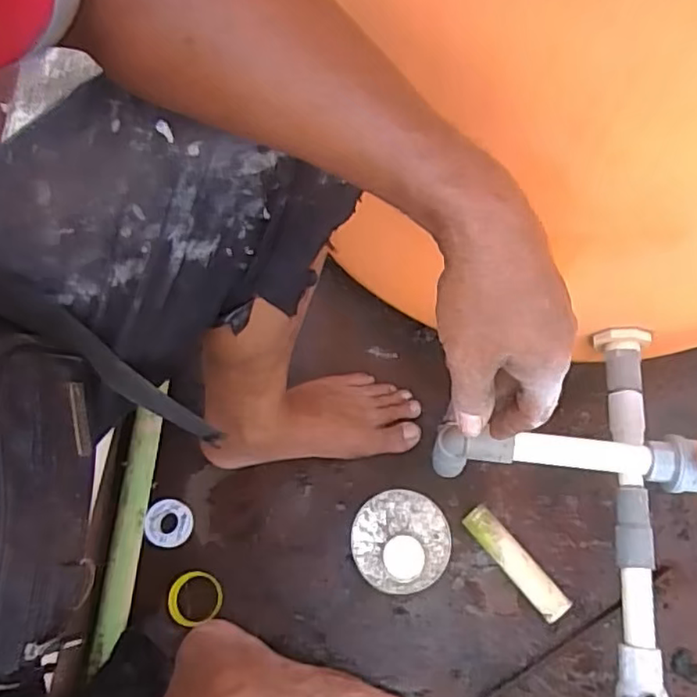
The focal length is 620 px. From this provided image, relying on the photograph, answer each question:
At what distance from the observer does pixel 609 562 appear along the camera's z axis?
68.7cm

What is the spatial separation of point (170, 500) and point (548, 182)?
0.535 m

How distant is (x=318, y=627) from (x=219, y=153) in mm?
533

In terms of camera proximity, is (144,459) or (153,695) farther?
(144,459)

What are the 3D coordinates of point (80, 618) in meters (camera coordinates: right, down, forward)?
(-0.288, 0.291, 0.663)

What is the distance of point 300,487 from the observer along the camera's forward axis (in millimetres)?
743

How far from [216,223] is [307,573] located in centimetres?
46.7

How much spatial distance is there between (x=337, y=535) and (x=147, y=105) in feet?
1.723

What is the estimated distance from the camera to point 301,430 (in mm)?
695

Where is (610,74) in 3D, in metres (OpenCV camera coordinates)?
(0.155, -0.162, 0.364)

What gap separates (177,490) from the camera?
73.6cm

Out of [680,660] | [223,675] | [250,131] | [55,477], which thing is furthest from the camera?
[680,660]

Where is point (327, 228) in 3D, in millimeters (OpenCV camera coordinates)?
(-15, -87, 445)

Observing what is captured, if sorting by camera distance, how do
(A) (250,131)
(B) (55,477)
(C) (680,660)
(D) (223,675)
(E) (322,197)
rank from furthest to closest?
(C) (680,660)
(D) (223,675)
(E) (322,197)
(B) (55,477)
(A) (250,131)

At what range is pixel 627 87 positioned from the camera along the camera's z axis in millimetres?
365

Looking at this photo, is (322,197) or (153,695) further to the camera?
(153,695)

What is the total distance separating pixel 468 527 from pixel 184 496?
33.4 centimetres

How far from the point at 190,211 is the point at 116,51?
0.300 feet

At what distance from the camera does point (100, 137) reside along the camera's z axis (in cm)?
35.8

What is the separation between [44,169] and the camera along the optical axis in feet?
1.213

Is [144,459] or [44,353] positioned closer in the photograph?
[44,353]

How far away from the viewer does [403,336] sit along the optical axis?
79.4cm

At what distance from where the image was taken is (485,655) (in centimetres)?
65.4
